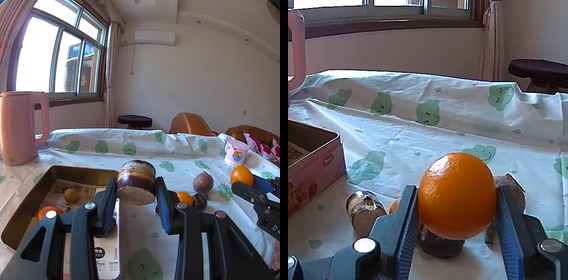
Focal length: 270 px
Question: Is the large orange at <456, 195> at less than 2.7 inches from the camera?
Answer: no

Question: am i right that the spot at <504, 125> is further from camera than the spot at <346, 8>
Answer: no

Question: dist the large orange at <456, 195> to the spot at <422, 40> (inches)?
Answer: 72.0 inches

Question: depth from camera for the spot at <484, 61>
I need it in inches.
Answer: 92.0 inches

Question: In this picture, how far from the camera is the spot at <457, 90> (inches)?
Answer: 18.1 inches

